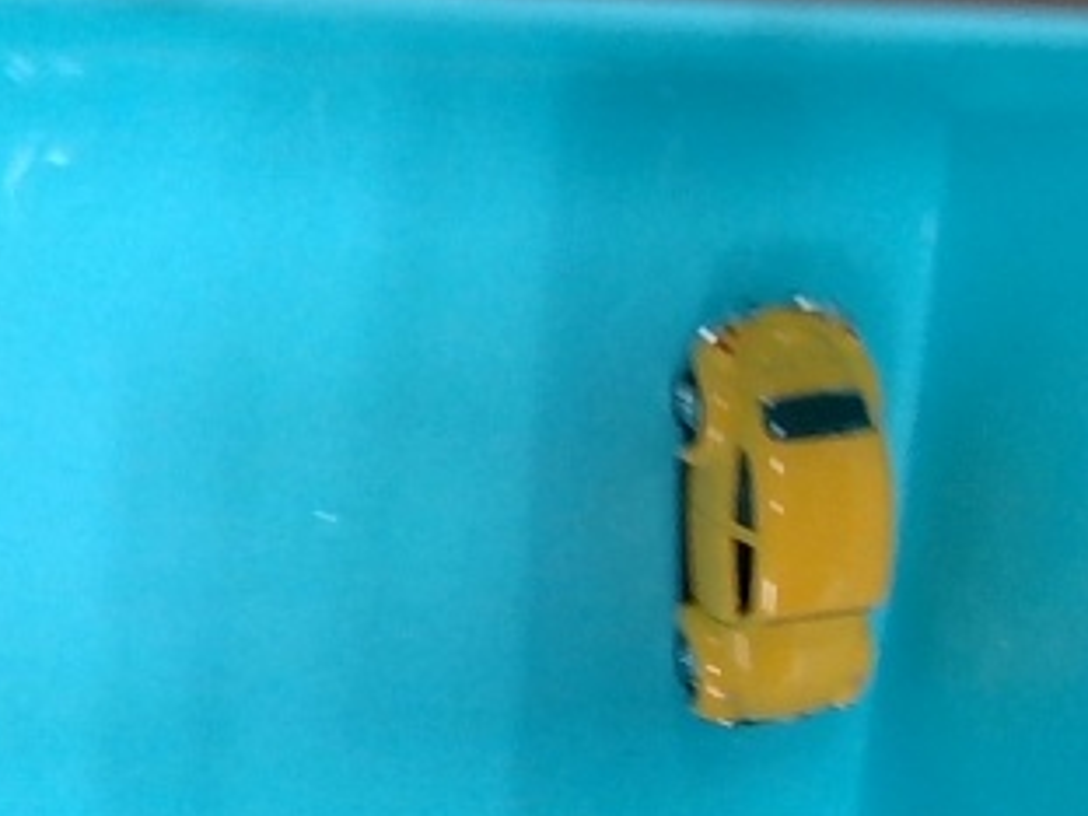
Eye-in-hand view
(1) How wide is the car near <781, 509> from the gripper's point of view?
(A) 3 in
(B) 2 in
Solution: (B)
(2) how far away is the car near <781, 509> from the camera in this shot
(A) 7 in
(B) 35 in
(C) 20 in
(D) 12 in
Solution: (D)
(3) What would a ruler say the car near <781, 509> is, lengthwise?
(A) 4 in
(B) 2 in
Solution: (A)
